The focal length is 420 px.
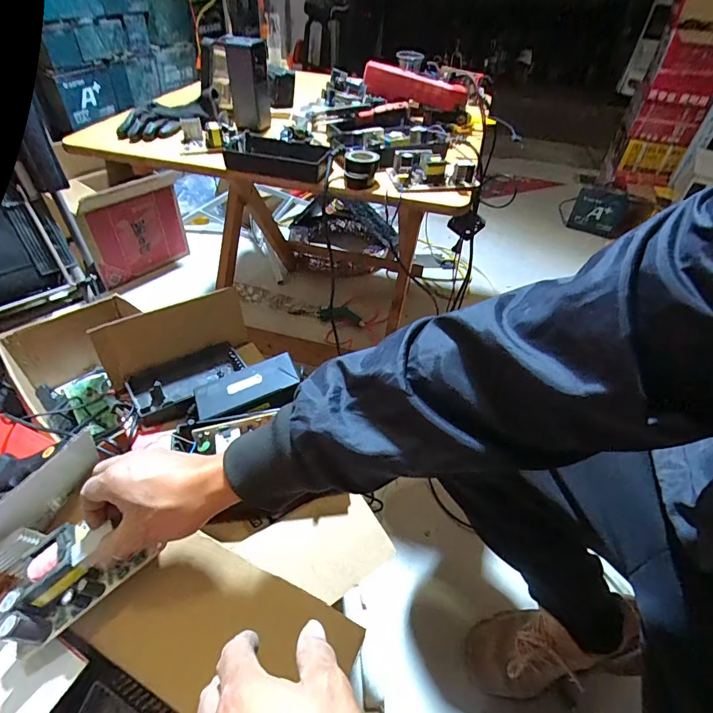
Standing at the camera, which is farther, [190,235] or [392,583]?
[190,235]

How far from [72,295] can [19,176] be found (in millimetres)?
304

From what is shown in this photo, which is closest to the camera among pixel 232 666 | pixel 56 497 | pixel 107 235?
pixel 232 666

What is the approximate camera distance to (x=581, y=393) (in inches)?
8.77

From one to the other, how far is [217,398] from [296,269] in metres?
0.83

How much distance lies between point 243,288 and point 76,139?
656 mm

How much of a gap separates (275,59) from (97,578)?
0.98m

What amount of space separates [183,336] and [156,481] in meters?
0.36

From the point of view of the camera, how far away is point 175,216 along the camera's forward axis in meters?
1.29

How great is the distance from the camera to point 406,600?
2.366 feet

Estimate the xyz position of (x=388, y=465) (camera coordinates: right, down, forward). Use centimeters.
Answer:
(2.3, 7.8, 30.3)

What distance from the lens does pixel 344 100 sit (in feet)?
2.56

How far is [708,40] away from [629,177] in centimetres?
42.6

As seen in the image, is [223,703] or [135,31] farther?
[135,31]

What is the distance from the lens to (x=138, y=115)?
27.16 inches

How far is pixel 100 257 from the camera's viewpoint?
1.18 m

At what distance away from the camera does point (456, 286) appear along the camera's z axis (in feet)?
4.46

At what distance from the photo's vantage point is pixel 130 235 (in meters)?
1.22

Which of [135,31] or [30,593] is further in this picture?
[135,31]

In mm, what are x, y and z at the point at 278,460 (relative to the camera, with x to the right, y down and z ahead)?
(-62, 82, 334)

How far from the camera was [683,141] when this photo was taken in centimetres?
150.3

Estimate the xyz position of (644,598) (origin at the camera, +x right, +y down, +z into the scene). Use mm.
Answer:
(242, 203, 354)

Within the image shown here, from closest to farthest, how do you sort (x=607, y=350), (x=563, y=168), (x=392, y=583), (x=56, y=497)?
(x=607, y=350), (x=56, y=497), (x=392, y=583), (x=563, y=168)
